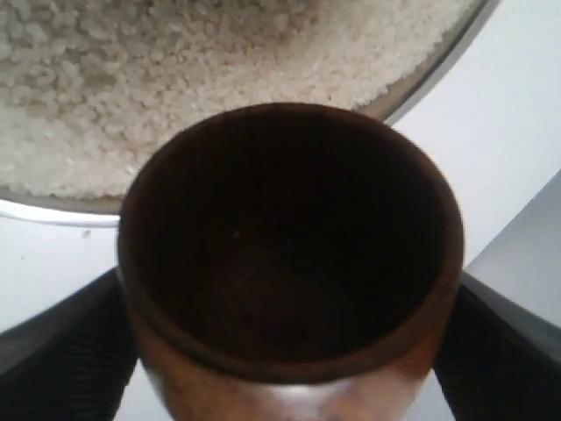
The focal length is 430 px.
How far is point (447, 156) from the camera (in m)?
0.30
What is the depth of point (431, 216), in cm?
9.6
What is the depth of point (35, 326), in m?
0.08
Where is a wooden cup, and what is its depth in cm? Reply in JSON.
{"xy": [289, 220], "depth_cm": 13.0}
